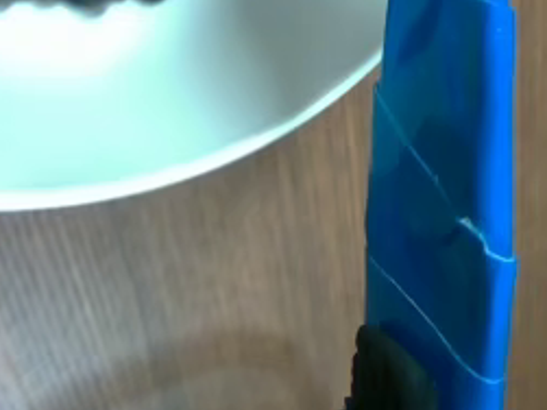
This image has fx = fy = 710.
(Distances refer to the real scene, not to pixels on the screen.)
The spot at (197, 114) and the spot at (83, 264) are 116 mm apart.
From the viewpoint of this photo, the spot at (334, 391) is 306 mm away.
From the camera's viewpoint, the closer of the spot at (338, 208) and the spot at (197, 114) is the spot at (197, 114).
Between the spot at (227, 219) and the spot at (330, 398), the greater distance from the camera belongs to the spot at (330, 398).
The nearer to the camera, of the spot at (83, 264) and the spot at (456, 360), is the spot at (456, 360).
